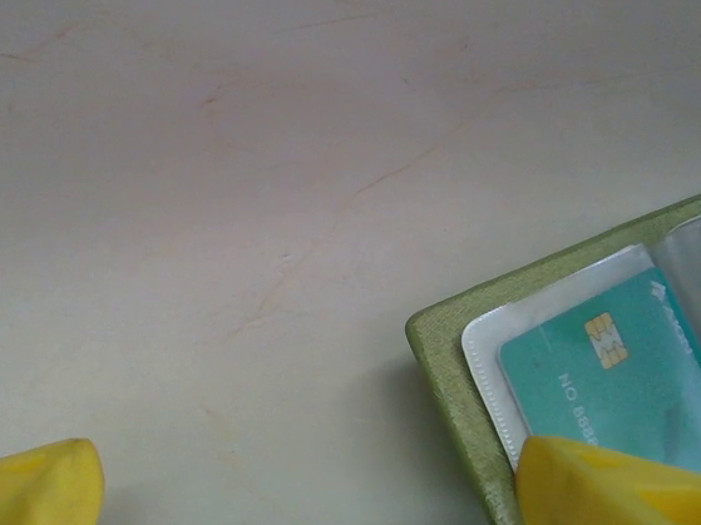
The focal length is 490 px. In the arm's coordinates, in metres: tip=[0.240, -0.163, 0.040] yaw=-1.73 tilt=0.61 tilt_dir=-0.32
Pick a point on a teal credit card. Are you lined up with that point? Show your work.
Teal credit card: pixel (605, 375)
Where the gripper would land if it went straight down: (296, 439)
Error right in the image ~ 0.067 m
Error up in the image ~ 0.015 m
Image right, in the arm's axes = (cos(yaw), sin(yaw)) = (cos(-1.73), sin(-1.73)) = (-0.159, -0.987)
Image up, in the arm's axes = (-sin(yaw), cos(yaw)) = (0.987, -0.159)
Move = error right * image right + error up * image up = 0.067 * (-0.159, -0.987) + 0.015 * (0.987, -0.159) = (0.004, -0.069) m
Target = tip + move = (0.240, -0.163) + (0.004, -0.069) = (0.244, -0.232) m
Length of the move = sqrt(0.004**2 + (-0.069)**2) = 0.069 m
Lined up (within 0.02 m)? 0.069 >= 0.02, so no
